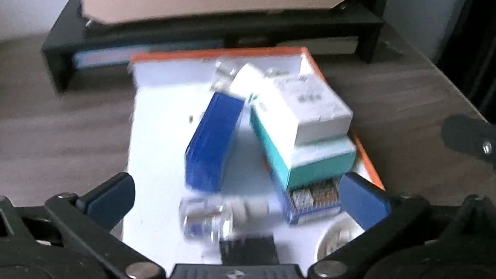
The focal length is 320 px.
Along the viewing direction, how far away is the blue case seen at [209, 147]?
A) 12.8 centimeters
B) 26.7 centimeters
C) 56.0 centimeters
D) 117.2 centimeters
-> B)
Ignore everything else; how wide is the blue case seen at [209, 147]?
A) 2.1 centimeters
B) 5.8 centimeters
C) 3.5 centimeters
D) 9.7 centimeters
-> C)
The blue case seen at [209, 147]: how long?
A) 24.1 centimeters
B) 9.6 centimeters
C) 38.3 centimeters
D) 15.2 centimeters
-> B)
